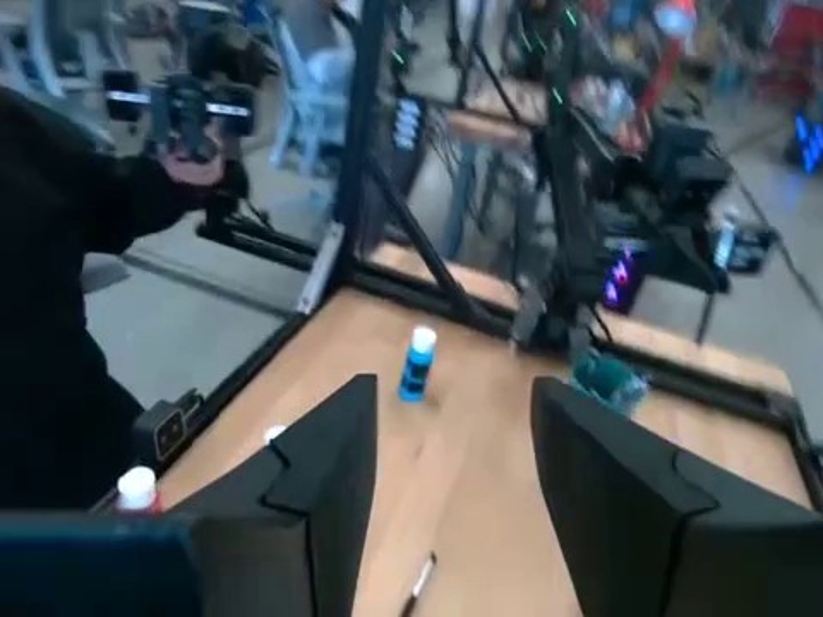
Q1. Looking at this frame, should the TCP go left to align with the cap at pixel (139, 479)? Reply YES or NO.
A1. YES

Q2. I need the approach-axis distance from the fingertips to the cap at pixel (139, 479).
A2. 27.6 cm

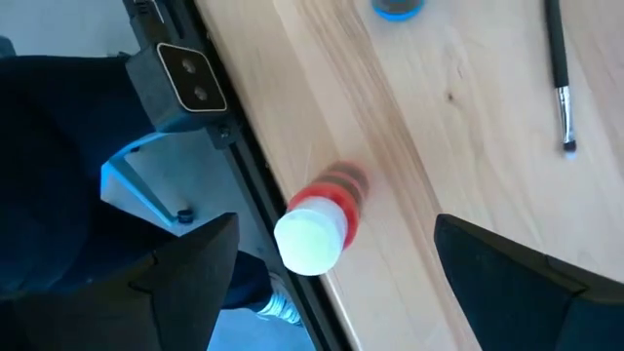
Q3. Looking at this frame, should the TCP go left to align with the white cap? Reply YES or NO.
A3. YES

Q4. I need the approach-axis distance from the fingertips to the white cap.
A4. 0.8 cm

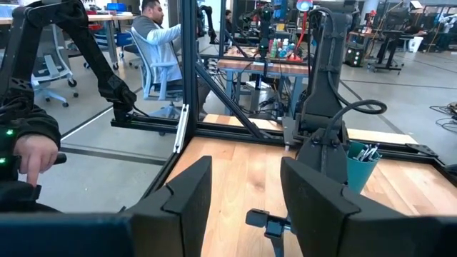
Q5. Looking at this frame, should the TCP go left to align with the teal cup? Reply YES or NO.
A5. NO

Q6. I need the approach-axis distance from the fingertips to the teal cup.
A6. 29.8 cm

